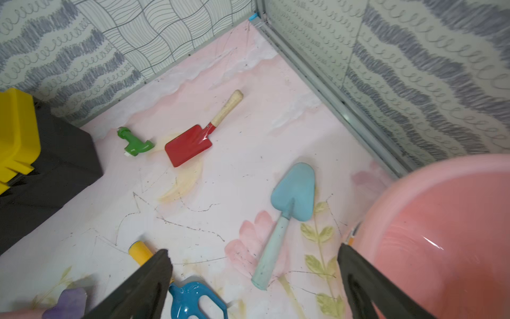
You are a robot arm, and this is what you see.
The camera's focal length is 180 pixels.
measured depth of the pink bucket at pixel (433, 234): 25.7 cm.
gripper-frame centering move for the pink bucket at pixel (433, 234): Right: 26.0 cm, down: 12.2 cm.
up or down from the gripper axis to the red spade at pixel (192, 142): Down.
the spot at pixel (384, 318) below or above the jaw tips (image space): Below.
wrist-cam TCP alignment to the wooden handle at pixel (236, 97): Left: 3.7 cm, up: 2.2 cm.
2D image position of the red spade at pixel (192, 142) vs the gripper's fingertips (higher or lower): Higher.
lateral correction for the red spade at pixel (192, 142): Left: 13.8 cm.
